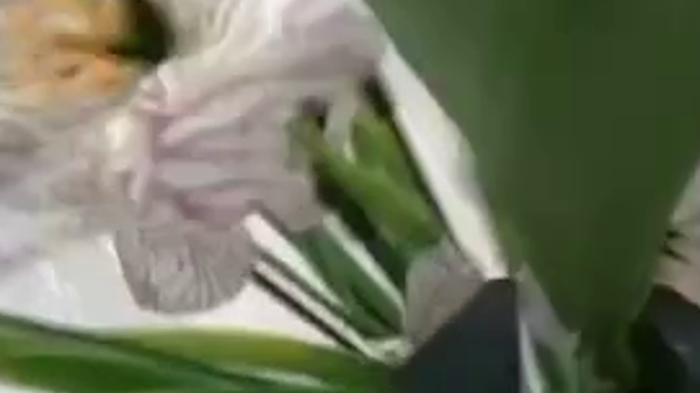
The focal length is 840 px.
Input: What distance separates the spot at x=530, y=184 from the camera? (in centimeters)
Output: The camera is 8.7 centimeters from the spot at x=530, y=184.
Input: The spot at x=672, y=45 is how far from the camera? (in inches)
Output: Close to 3.1 inches.
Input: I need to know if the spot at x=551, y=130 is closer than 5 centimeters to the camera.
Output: no
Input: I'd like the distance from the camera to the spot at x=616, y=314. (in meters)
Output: Roughly 0.094 meters.
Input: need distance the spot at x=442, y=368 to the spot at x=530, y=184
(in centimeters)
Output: It comes to 2.2 centimeters.
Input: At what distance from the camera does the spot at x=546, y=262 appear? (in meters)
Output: About 0.092 meters from the camera.
